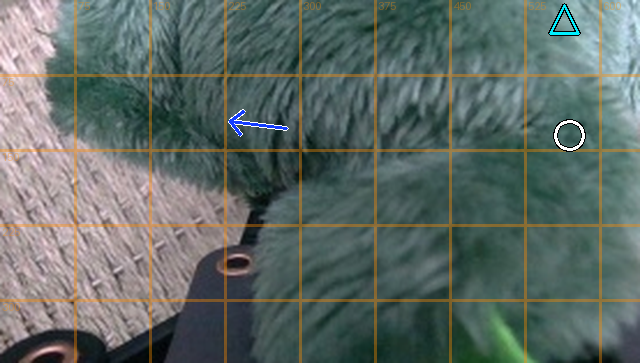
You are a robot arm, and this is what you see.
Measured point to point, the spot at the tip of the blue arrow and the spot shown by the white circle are 0.049 m apart.
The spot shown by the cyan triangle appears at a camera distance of 0.067 m.
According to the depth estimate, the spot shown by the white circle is 0.064 m from the camera.
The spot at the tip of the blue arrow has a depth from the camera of 0.079 m.
